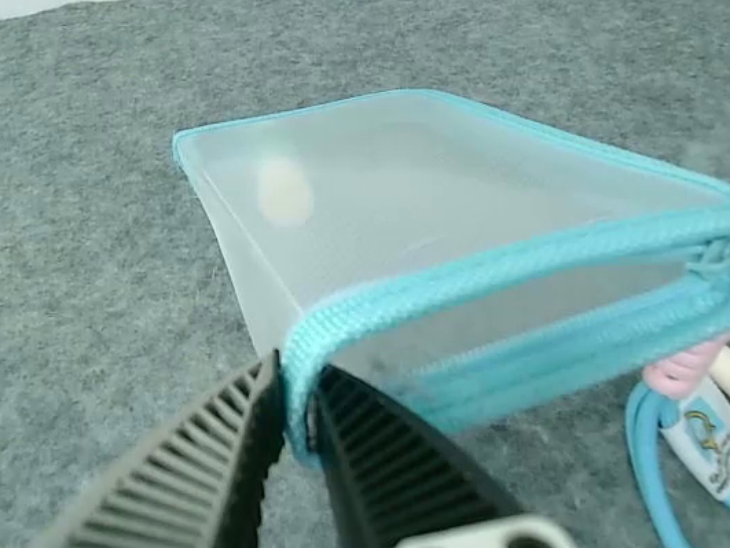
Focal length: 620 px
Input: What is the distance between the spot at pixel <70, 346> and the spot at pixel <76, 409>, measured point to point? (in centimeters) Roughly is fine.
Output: Around 3 centimeters
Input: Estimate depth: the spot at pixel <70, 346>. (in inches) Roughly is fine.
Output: Around 10 inches
